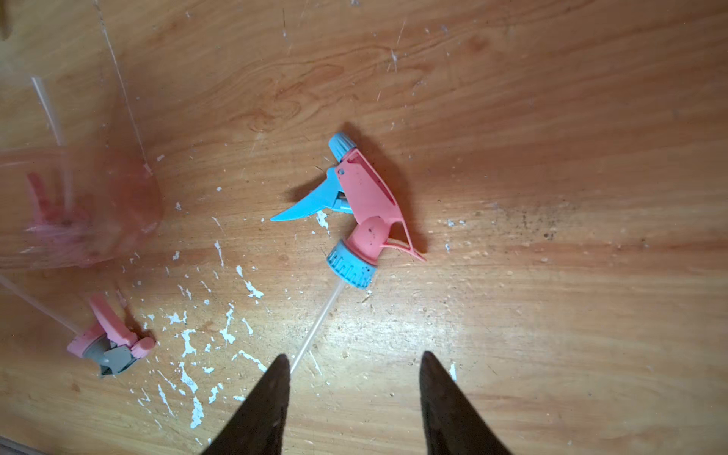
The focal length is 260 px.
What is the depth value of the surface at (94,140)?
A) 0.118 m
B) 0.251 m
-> B)
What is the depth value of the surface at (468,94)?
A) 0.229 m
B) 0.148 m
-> B)
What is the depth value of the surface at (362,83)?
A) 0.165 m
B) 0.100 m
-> A)
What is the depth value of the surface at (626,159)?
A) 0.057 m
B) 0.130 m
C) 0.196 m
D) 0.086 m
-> B)
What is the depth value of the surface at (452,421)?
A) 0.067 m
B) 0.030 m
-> A)
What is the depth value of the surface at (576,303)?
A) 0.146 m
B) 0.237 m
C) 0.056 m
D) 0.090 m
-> A)
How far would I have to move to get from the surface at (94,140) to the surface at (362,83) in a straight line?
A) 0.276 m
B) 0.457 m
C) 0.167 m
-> A)
